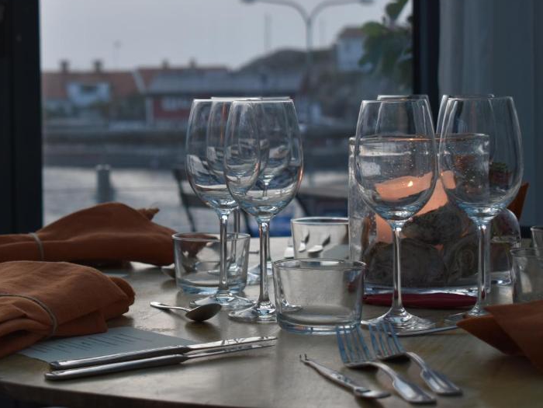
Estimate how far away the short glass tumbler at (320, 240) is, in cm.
140.3
